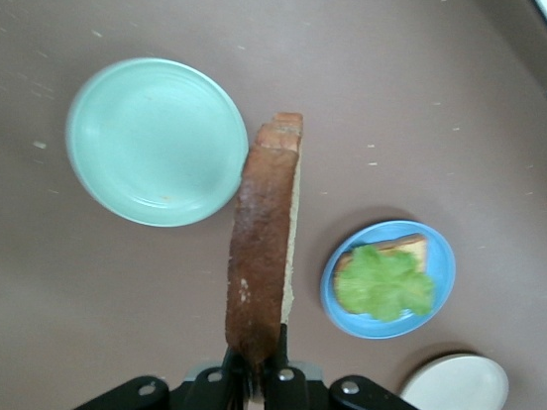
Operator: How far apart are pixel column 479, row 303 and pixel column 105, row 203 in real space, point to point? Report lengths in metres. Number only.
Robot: 0.585
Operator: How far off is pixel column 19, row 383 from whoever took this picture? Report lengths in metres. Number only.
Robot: 0.569
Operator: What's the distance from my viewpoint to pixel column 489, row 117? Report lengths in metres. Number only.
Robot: 0.505
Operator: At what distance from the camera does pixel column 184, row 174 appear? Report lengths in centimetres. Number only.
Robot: 48.1
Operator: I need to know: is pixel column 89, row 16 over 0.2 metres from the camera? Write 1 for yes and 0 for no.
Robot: 1
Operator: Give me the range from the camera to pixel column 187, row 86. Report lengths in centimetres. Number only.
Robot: 44.1
